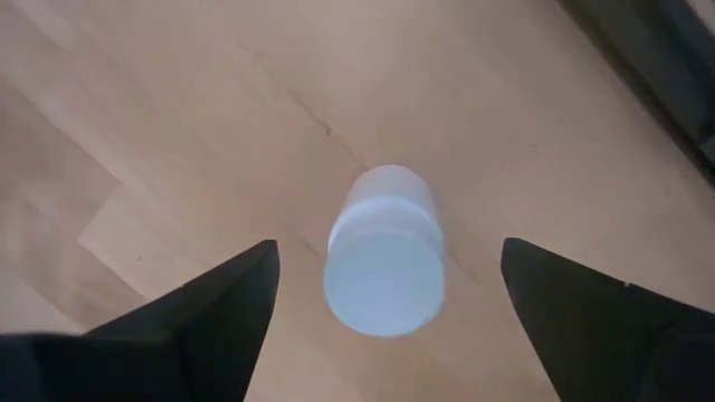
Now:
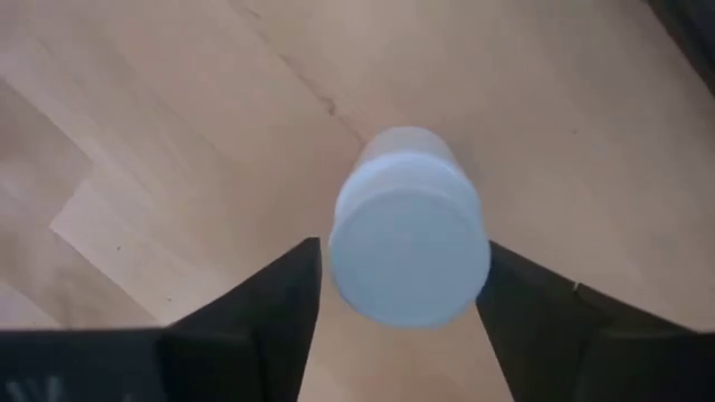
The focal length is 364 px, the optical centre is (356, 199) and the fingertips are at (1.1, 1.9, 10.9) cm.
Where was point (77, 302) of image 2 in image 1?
[100, 308]
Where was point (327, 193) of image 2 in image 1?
[326, 207]
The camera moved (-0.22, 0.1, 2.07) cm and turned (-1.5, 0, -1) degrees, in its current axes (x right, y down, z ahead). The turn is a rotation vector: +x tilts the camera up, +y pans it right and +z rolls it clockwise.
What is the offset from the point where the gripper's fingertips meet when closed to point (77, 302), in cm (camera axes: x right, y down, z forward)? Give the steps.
In image 1: (100, 308)
Lens distortion: small
With the camera's turn undone = (100, 308) rotated by (1.5, 0, 1) degrees = (100, 293)
Disparity in x = 100 - 77 = 23 px
Pixels from centre = 100 - 356 = -256 px
Depth = (focal length · move right - pixels from centre · move ahead) / disparity = (364 · (-0.22) - (-256) · 2.07) / 23 = (-80.08 - (-529.92)) / 23 = 449.84 / 23 = 19.6 cm
Right of the camera ≈ -15.2 cm
Down from the camera ≈ 5.6 cm
Offset = (right, down, depth) - fingertips = (-15.2, 5.6, 19.6) - (1.1, 1.9, 10.9) = (-16.3, 3.7, 8.7) cm
Between the fingers? no
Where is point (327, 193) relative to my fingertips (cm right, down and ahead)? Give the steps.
In image 1: (326, 207)
Lens distortion: small
With the camera's turn undone = (326, 207) rotated by (1.5, 0, 1) degrees = (326, 197)
Disparity in y = 197 - 193 = 4 px, too small to triangulate
Depth by eye ≈ 15.9 cm
Right of the camera = (x - centre x) · depth / focal length = (327 - 356) · 15.9 / 364 = -1.3 cm
Down from the camera = (y - centre y) · depth / focal length = (193 - 199) · 15.9 / 364 = -0.3 cm
Offset = (right, down, depth) - fingertips = (-1.3, -0.3, 15.9) - (1.1, 1.9, 10.9) = (-2.4, -2.2, 5.0) cm
Between the fingers? no
